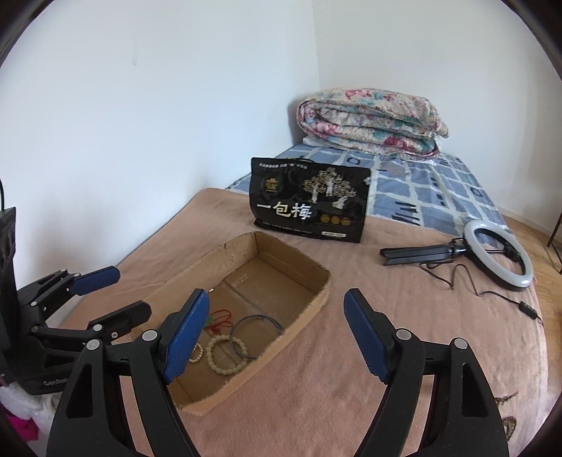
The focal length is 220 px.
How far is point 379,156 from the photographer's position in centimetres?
87.5

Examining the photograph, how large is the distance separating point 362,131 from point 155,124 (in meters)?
0.86

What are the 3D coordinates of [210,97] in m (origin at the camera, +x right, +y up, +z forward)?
(-0.197, 0.410, 0.538)

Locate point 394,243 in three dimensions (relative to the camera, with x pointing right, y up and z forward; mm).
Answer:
(241, -19, 395)

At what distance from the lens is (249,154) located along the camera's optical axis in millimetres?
789

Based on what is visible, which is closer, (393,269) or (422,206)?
(393,269)

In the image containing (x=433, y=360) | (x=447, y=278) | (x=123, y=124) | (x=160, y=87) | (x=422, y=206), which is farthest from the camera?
(x=422, y=206)

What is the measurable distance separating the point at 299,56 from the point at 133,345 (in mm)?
1330

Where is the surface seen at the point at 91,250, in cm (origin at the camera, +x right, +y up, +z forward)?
(-41.0, -3.6, 34.8)

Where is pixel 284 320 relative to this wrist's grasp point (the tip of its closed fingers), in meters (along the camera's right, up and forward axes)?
(0.011, -0.085, 0.159)

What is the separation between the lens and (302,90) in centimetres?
102.7

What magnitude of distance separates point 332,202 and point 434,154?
80.2 centimetres

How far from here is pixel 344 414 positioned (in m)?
0.17

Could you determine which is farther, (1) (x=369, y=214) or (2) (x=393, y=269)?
(1) (x=369, y=214)

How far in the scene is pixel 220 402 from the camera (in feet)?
0.64

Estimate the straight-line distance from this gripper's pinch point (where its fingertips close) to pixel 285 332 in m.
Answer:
0.11

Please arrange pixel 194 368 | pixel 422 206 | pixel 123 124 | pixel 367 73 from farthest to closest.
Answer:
1. pixel 367 73
2. pixel 422 206
3. pixel 123 124
4. pixel 194 368

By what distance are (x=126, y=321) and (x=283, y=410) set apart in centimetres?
19.6

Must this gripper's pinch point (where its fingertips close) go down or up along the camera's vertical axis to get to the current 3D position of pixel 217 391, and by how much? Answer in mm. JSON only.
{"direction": "down", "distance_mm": 114}

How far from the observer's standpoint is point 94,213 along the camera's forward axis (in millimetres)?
344

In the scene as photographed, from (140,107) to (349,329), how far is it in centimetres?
60.2

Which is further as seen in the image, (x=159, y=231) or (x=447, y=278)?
(x=159, y=231)

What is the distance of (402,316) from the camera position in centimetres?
27.0

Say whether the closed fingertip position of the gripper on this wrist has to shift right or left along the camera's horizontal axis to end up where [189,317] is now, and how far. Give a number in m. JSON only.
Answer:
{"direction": "left", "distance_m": 0.040}

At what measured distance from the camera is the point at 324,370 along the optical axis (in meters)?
0.23

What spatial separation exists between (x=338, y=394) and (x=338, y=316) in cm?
11.7

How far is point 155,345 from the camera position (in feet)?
0.21
